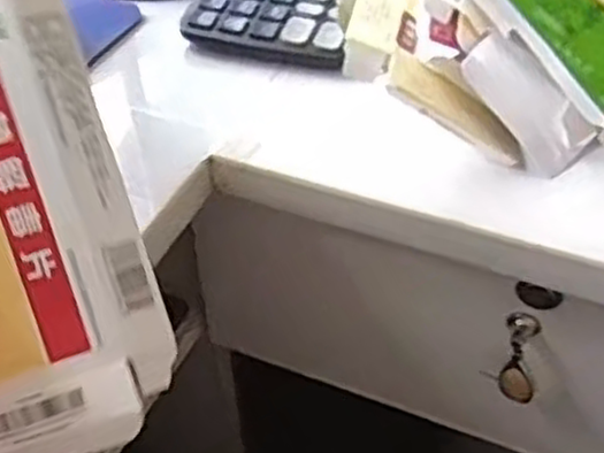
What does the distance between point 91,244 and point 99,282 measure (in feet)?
0.046

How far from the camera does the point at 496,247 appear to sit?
42.4cm

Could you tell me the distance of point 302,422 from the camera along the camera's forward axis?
1089 millimetres

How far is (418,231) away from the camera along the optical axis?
442mm

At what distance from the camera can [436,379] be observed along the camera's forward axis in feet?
1.853

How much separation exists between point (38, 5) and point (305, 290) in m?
0.303

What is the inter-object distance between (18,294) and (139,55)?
31.7cm

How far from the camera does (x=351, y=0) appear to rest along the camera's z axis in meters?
0.489

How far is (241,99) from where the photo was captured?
1.776 feet

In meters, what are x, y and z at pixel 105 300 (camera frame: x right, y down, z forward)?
(-0.072, 0.027, 0.296)

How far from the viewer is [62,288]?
293 millimetres

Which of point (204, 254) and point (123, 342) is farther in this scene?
point (204, 254)

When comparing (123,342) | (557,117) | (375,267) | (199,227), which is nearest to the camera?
(123,342)

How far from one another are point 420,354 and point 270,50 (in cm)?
22.3

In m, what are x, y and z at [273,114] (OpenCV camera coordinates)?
(-0.019, -0.070, 0.535)

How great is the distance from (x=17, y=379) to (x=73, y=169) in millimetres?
78

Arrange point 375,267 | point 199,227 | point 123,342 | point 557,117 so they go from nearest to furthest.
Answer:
1. point 123,342
2. point 557,117
3. point 375,267
4. point 199,227

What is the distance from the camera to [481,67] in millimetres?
446

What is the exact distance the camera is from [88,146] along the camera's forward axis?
0.298 m

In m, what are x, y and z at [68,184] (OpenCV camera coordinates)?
(-0.084, -0.015, 0.295)

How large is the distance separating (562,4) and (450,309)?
182mm

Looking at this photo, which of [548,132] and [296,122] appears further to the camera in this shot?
[296,122]
